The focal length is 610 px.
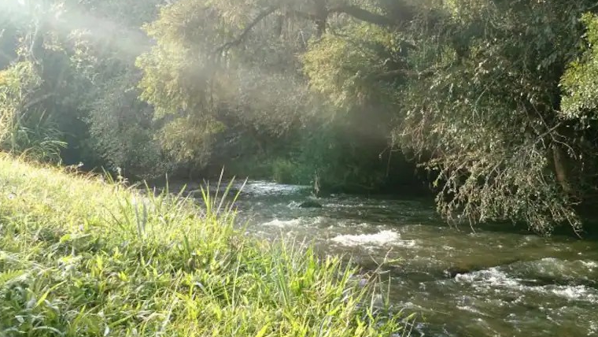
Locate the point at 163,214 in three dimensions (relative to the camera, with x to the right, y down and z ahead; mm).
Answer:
(-1297, 443, 5935)

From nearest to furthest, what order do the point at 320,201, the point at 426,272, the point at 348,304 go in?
the point at 348,304 < the point at 426,272 < the point at 320,201

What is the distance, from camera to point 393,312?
6450mm

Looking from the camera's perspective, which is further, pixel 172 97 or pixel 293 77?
pixel 293 77

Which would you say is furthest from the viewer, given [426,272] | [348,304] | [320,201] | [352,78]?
[320,201]

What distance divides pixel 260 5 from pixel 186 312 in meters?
11.3

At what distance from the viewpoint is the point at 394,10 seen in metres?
14.2

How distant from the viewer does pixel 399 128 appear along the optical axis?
1464cm

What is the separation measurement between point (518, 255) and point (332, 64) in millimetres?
6673

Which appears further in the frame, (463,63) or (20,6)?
(20,6)

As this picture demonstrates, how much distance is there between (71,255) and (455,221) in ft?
31.2

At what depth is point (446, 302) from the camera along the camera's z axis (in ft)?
23.3

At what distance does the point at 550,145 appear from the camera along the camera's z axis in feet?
35.7

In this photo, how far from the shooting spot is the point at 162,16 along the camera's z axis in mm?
15401

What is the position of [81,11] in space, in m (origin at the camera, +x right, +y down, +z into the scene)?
(-9.91, -7.18, 28.53)

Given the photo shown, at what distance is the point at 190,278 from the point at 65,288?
930 millimetres

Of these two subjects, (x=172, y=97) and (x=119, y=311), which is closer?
(x=119, y=311)

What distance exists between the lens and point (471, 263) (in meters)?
9.13

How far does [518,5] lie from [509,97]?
6.07 ft

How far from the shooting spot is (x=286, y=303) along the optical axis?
4243 millimetres

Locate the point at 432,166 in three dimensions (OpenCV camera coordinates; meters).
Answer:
(3.42, -0.05, 15.30)

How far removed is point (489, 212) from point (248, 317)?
7.94 m

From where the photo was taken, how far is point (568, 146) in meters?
10.5
